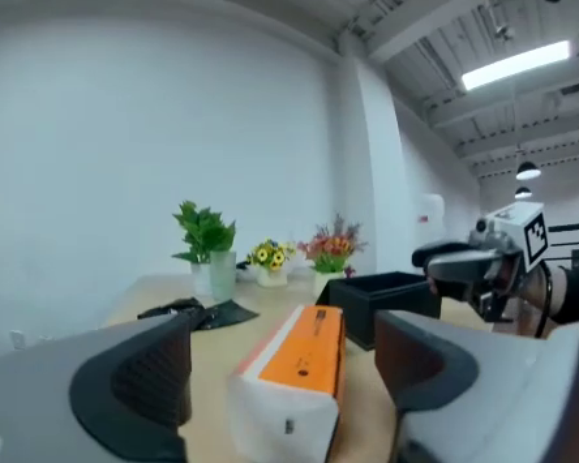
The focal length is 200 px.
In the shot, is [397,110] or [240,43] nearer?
[240,43]

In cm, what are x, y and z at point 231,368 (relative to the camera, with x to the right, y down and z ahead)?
(-7.6, 18.3, 22.7)

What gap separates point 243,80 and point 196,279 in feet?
4.22

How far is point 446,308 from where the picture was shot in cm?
41.2

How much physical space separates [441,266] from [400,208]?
1499mm

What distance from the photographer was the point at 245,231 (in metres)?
1.15

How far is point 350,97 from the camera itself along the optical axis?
1433 mm

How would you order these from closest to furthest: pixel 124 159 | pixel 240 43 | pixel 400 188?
pixel 124 159
pixel 240 43
pixel 400 188

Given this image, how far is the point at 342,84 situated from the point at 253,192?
4.406 feet

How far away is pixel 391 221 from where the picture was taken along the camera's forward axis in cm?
139.7

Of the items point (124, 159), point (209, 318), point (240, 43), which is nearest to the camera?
point (209, 318)

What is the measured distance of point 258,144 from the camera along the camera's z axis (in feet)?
3.87

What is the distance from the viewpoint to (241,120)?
3.654ft

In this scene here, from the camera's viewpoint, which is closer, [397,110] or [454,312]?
[454,312]

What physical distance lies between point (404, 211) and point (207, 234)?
1532mm

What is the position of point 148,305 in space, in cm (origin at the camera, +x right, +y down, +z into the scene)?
(-35.3, 19.0, 41.4)

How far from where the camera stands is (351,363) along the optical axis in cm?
24.0

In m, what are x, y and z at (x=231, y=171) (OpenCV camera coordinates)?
(-0.342, -0.354, 1.100)

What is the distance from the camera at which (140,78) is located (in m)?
0.78

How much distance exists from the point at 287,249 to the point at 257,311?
328 mm

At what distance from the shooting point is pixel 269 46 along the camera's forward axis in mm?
1177

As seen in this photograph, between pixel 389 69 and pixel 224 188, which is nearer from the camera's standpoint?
pixel 224 188

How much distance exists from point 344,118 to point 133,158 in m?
1.57
